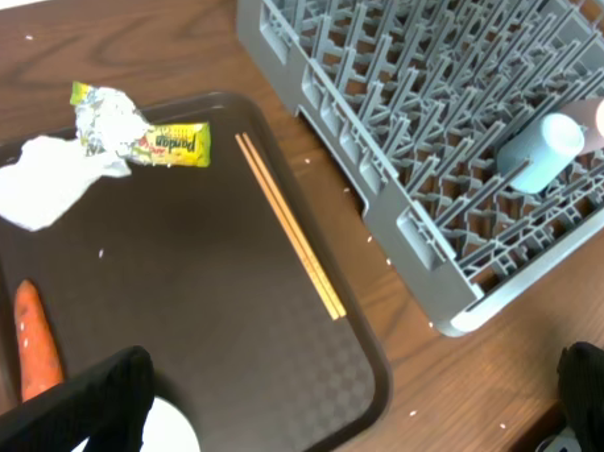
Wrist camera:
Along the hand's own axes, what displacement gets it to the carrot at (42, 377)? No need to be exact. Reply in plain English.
Measured from the fingertips in the gripper's own frame, the carrot at (42, 377) lies 0.25 m left, 0.19 m down and 0.18 m forward.
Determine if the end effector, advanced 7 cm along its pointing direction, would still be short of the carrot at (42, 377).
yes
